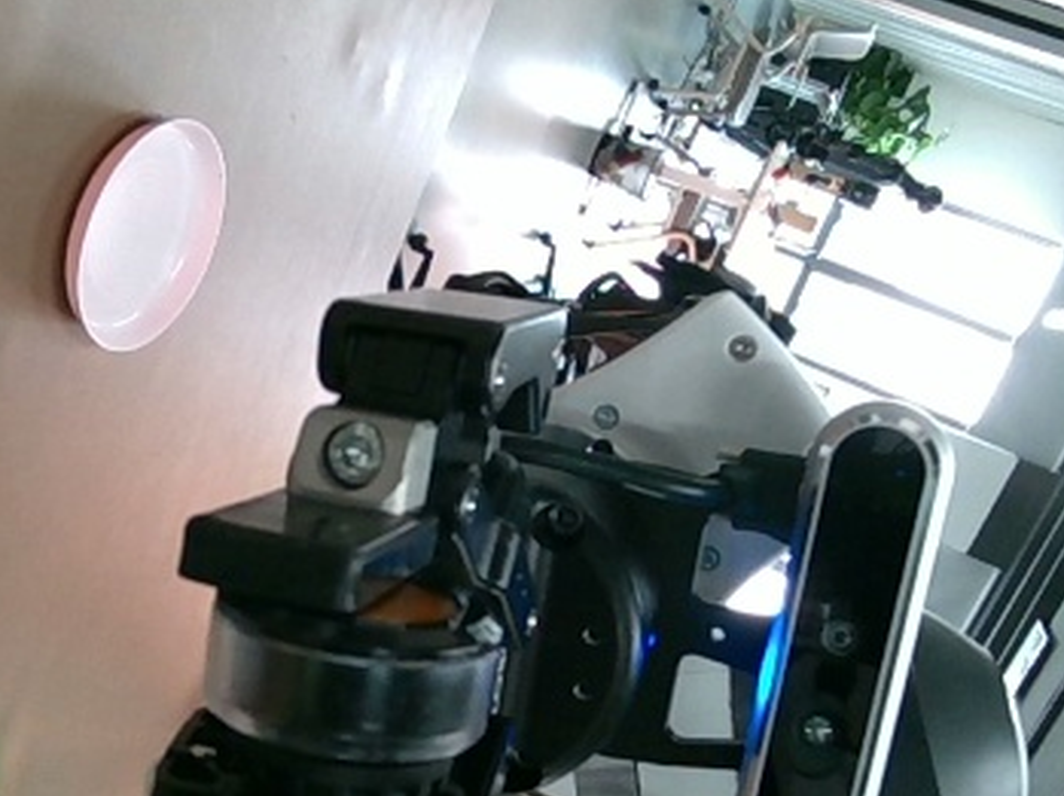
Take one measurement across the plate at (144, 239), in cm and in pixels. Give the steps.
Real size ≈ 18.5 cm
Edges: (91, 337), (199, 122)
Apparent size = √((199 - 91)² + (337 - 122)²) = 241 px
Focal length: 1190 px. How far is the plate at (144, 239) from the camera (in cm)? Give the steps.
Depth = focal length × real size / apparent size = 1190 × 18.5 / 241 = 91.3 cm
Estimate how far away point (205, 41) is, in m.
0.886
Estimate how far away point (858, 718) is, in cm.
22.3
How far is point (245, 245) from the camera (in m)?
1.091
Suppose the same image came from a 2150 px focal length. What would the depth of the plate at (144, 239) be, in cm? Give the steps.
Depth = focal length × real size / apparent size = 2150 × 18.5 / 241 = 165.0 cm
